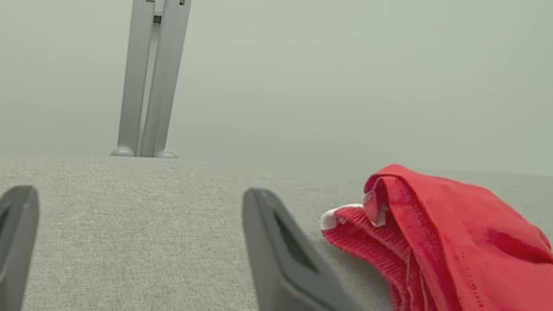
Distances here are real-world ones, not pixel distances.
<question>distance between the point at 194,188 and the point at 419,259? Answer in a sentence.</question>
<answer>The distance of the point at 194,188 from the point at 419,259 is about 7.7 inches.</answer>
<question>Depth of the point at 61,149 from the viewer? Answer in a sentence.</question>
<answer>In this image, the depth of the point at 61,149 is roughly 29.1 inches.</answer>
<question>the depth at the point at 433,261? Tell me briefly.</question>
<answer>The point at 433,261 sits 12.1 inches from the camera.</answer>
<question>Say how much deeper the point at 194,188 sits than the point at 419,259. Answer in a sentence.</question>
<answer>The difference in camera distance, the point at 194,188 minus the point at 419,259, is 5.2 inches.</answer>
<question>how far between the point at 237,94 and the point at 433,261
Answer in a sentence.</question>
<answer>The Euclidean distance from the point at 237,94 to the point at 433,261 measures 21.4 inches.</answer>
